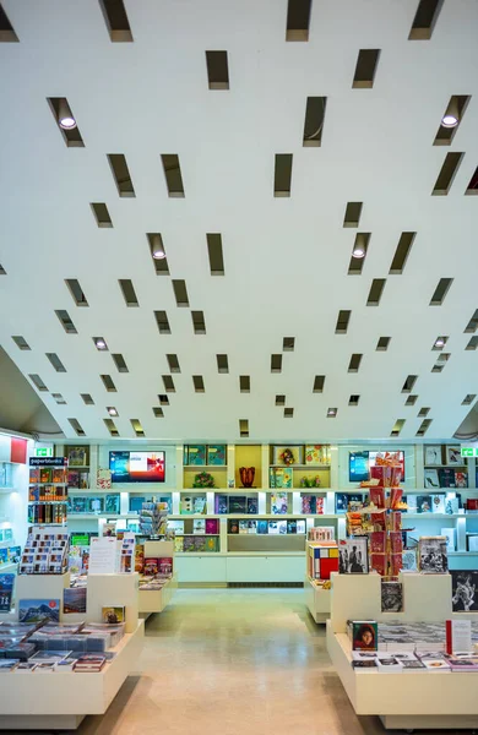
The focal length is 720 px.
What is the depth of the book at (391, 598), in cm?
614.5
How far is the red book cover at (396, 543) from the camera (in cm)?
735.2
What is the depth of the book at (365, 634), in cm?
545.7
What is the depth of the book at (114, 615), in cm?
617.2
